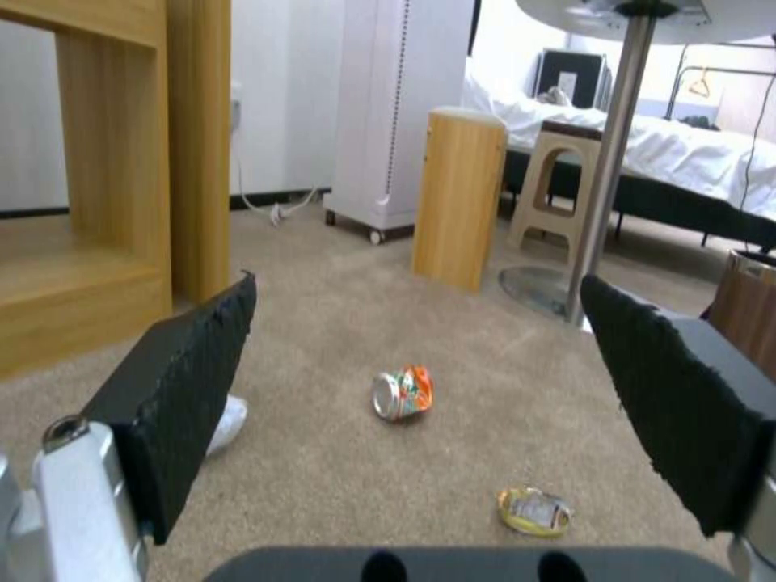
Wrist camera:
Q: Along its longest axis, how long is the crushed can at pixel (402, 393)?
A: 10.3 cm.
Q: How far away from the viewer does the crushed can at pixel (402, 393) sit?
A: 61.6 cm.
